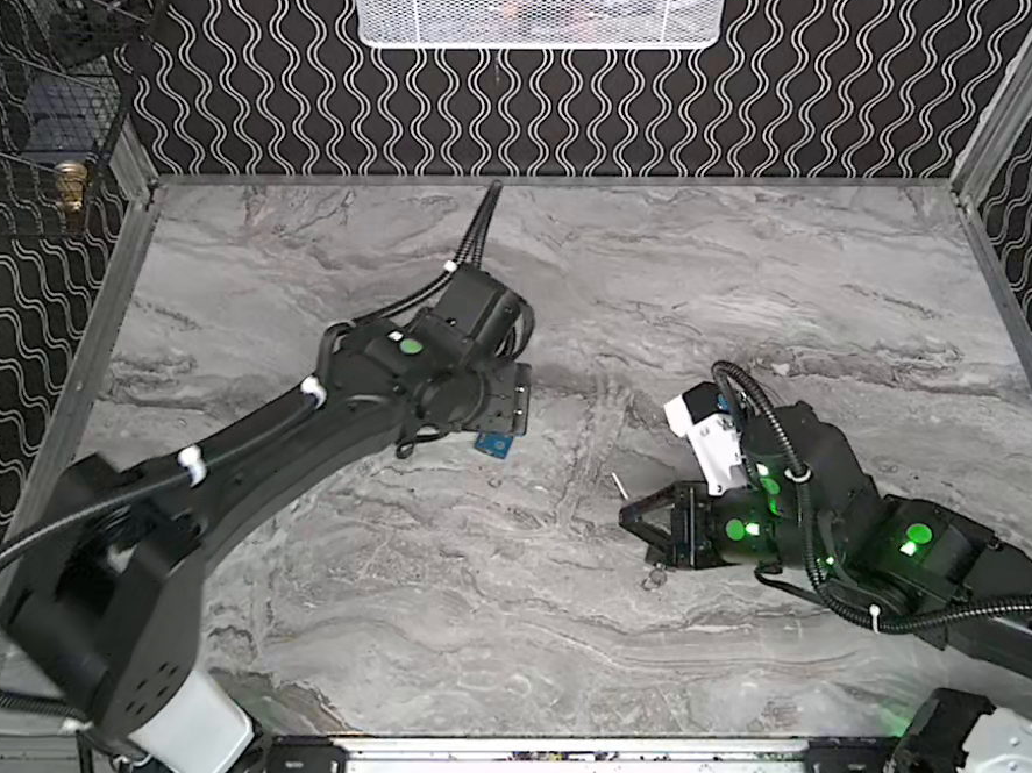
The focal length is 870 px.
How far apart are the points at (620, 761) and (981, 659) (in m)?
0.37
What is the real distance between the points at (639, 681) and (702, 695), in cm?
5.9
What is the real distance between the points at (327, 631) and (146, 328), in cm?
44.4
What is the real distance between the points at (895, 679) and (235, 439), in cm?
67.5
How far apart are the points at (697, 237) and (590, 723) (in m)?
0.61
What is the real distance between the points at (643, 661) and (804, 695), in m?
0.15
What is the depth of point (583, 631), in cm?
84.5
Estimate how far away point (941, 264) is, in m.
1.14
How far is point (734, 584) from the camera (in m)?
0.87
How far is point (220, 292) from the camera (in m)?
1.11
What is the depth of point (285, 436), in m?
0.52
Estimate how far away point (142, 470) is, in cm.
47.1
